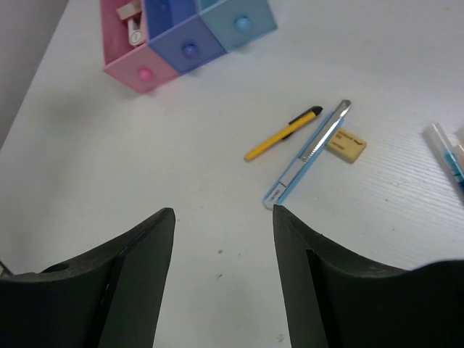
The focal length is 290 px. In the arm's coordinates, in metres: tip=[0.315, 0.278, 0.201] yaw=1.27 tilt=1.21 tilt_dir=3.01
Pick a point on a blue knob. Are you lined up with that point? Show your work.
Blue knob: pixel (243, 22)
Spot straight below the gripper: (297, 238)
Offset right in the picture ≈ -0.031 m
Offset up in the picture ≈ 0.246 m
Picture right, in the arm's axes = (cos(yaw), sin(yaw)) = (cos(1.27), sin(1.27)) = (0.296, 0.955)
Picture up, in the arm's axes = (-sin(yaw), cos(yaw)) = (-0.955, 0.296)
Move = offset right × picture right + offset up × picture up = -0.031 × (0.296, 0.955) + 0.246 × (-0.955, 0.296) = (-0.244, 0.043) m
Target = tip + move = (0.315, 0.278) + (-0.244, 0.043) = (0.071, 0.321) m
Distance to move = √((-0.244)² + 0.043²) = 0.248 m
Lined up (within 0.02 m)? 0.248 ≥ 0.02, so no
